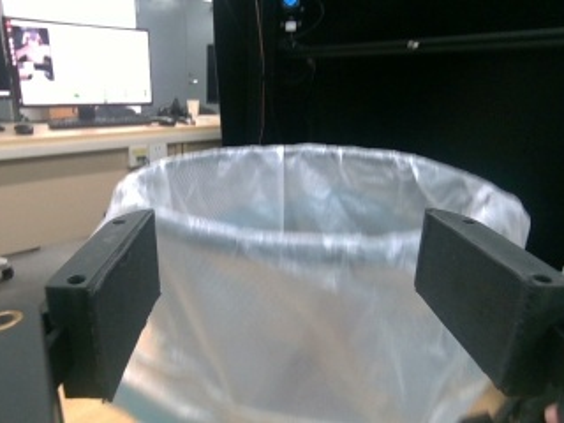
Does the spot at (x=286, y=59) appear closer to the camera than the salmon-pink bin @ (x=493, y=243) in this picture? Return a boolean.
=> Salmon-pink bin not visible
What distance is the bagged bin @ (x=289, y=265) from the camera at?
=> 0.5 feet
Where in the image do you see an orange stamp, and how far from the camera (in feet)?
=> No orange stamp visible
